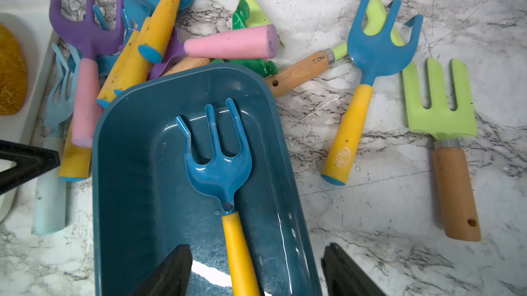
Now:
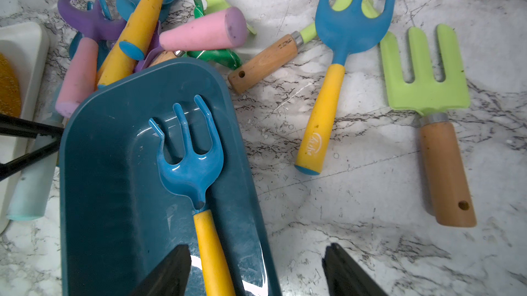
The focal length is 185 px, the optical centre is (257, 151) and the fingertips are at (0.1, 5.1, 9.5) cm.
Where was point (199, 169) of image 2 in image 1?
[227, 171]
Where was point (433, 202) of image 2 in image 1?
[442, 217]
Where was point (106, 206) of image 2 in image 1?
[131, 202]
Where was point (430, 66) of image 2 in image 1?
[444, 95]
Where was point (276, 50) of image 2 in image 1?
[310, 64]
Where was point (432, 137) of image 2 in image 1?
[446, 160]
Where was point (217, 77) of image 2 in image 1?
[261, 84]
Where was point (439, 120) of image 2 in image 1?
[452, 145]
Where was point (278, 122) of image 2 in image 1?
[304, 132]
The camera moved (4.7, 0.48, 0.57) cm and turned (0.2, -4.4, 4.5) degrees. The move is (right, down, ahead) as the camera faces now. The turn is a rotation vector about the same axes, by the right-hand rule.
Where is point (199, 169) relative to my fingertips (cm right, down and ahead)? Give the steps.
Match in image 1: (227, 171)
Lens distortion: small
With the camera's turn undone = (227, 171) rotated by (-0.2, 4.4, -4.5) degrees = (243, 173)
Disparity in x = 243 - 199 = 44 px
Pixels from centre = 243 - 257 = -14 px
Depth = (focal length * move right - pixels from centre * move ahead) / disparity = (185 * 4.7 - (-14) * 0.57) / 44 = (869.5 - (-7.98)) / 44 = 877.48 / 44 = 19.9 cm
Right of the camera ≈ -6.2 cm
Down from the camera ≈ 1.7 cm
From the fingertips = (right, down, depth) - fingertips = (-6.2, 1.7, 19.9) - (0.1, 5.1, 9.5) = (-6.3, -3.4, 10.4) cm
Between the fingers? no
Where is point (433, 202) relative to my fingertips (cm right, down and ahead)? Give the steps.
Match in image 1: (442, 217)
Lens distortion: small
With the camera's turn undone = (442, 217) rotated by (-0.2, 4.4, -4.5) degrees = (478, 207)
Disparity in x = 478 - 433 = 45 px
Pixels from centre = 478 - 257 = 221 px
Depth = (focal length * move right - pixels from centre * move ahead) / disparity = (185 * 4.7 - 221 * 0.57) / 45 = (869.5 - 125.97) / 45 = 743.53 / 45 = 16.5 cm
Right of the camera ≈ 15.8 cm
Down from the camera ≈ 4.3 cm
From the fingertips = (right, down, depth) - fingertips = (15.8, 4.3, 16.5) - (0.1, 5.1, 9.5) = (15.7, -0.8, 7.0) cm
Between the fingers? no
